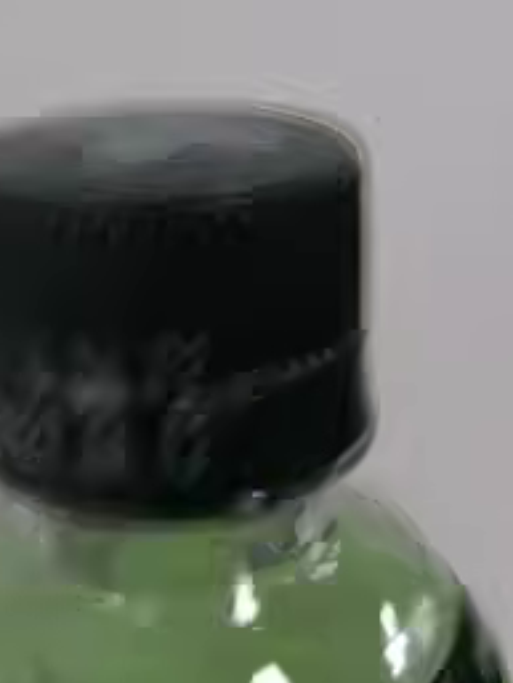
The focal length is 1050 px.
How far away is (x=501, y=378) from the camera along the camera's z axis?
33.8cm

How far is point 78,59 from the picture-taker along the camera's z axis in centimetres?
20.5

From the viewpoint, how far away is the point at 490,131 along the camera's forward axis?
0.304 m

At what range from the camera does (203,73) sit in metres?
0.227

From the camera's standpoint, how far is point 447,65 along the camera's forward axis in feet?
0.933

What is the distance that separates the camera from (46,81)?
0.201m
